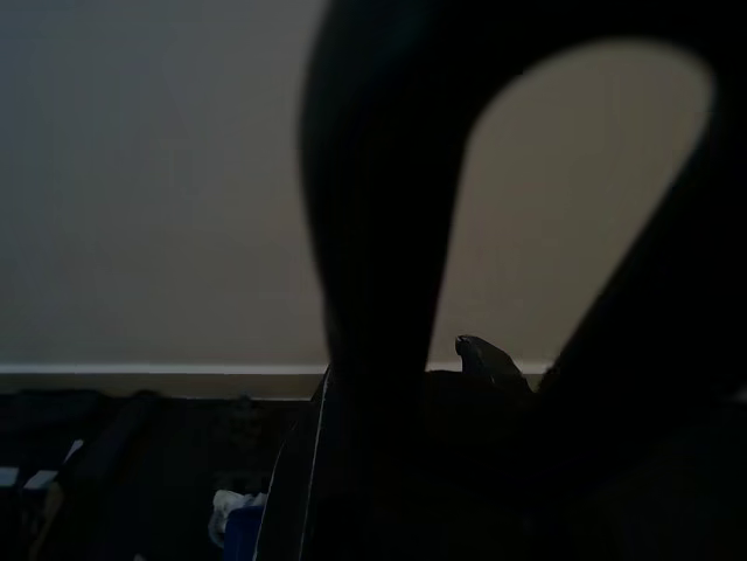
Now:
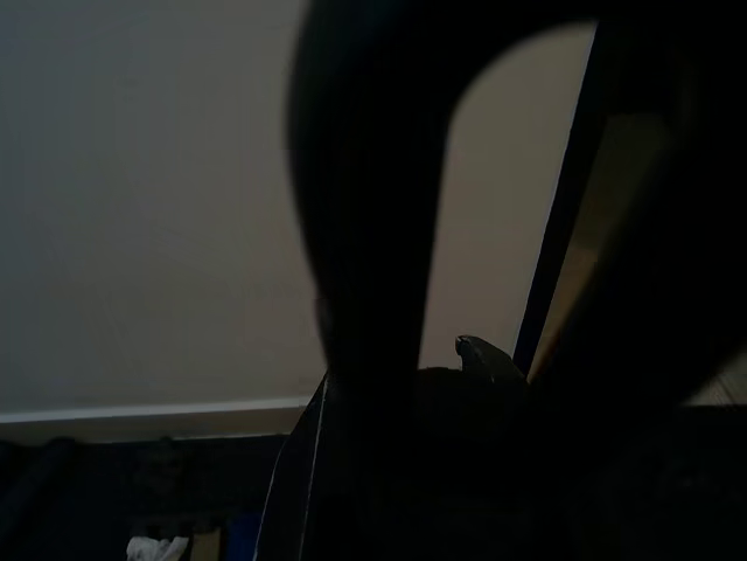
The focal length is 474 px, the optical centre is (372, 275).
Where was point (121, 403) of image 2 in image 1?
[203, 361]
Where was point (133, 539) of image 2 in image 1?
[219, 492]
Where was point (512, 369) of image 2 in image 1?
on the gripper
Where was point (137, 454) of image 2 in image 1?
[217, 411]
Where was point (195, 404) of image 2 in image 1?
[274, 365]
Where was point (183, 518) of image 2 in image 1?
[265, 475]
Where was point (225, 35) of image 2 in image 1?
out of view
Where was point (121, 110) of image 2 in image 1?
[225, 45]
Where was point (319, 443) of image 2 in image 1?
on the gripper
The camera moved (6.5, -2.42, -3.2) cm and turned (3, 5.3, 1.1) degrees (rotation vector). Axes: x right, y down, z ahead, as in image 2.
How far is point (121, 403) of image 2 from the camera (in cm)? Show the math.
In image 1: (203, 361)
Lens distortion: small
Corrected for the turn = (203, 361) rotated by (-3, -5.3, -1.1) degrees = (151, 395)
Parallax in x = 151 - 121 = 30 px
Pixels from centre = 151 - 372 = -221 px
Depth = (focal length * move right - pixels from centre * move ahead) / parallax = (474 * 6.5 - (-221) * (-3.2)) / 30 = (3081 - 707.2) / 30 = 2373.8 / 30 = 79.1 cm
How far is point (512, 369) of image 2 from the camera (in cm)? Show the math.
In image 1: it moves with the camera, so can't triangulate
Depth ≈ 9.6 cm
